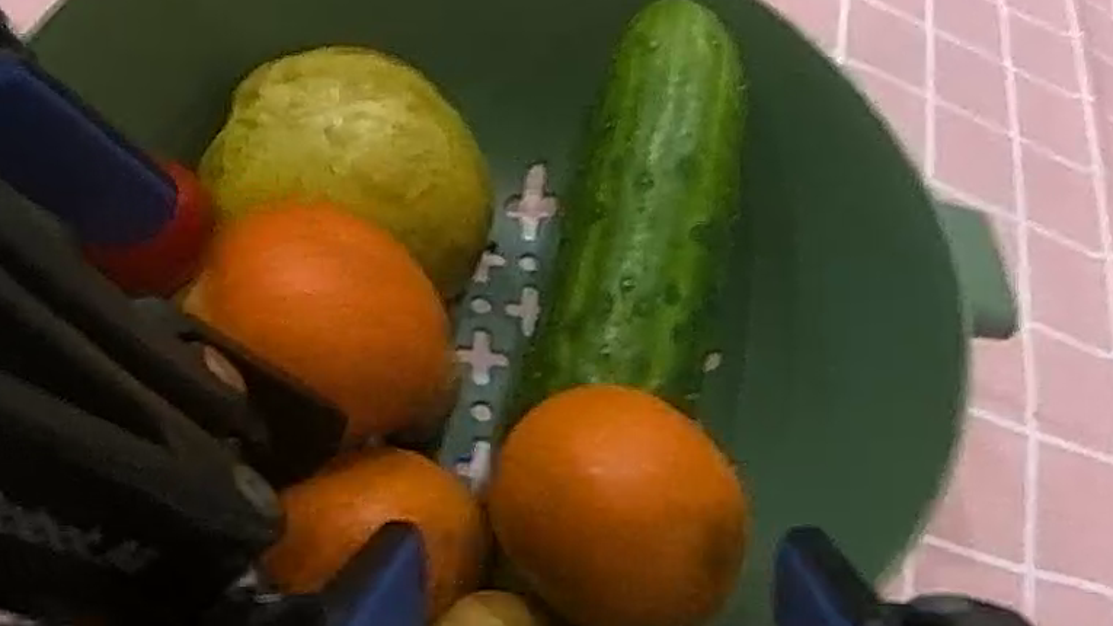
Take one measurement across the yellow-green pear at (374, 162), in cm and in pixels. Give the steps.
Real size ≈ 6.3 cm
Edge pixels: (228, 111), (493, 205)
Size in pixels = √((493 − 228)² + (205 − 111)²) = 281 px
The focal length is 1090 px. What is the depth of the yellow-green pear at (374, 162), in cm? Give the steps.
Distance from the camera = focal length × real size / size in pixels = 1090 × 6.3 / 281 = 24.4 cm
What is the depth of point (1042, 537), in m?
0.293
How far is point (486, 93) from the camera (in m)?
0.285
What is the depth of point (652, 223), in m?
0.228
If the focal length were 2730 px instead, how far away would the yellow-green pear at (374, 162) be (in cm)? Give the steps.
Distance from the camera = focal length × real size / size in pixels = 2730 × 6.3 / 281 = 61.2 cm
